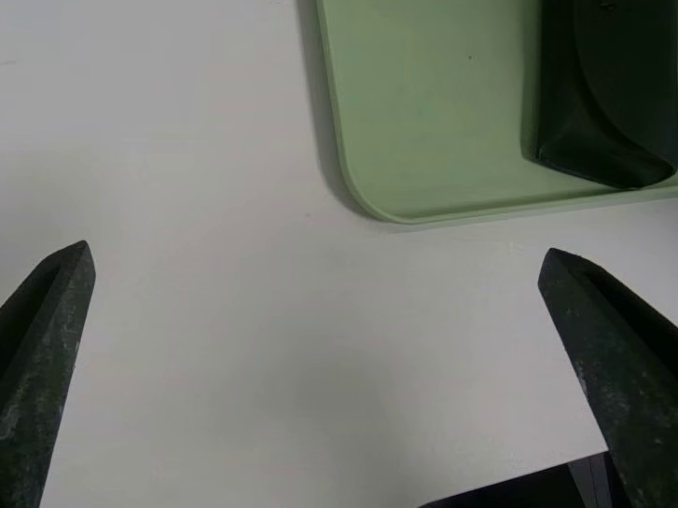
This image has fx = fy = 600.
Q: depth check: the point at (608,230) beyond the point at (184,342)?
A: Yes.
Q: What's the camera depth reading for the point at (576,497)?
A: 43.5 centimeters.
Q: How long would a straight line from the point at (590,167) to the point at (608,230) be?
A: 4.5 centimeters.
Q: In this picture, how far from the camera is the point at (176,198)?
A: 27.1 centimeters.
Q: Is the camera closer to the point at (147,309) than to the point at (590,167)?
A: Yes.
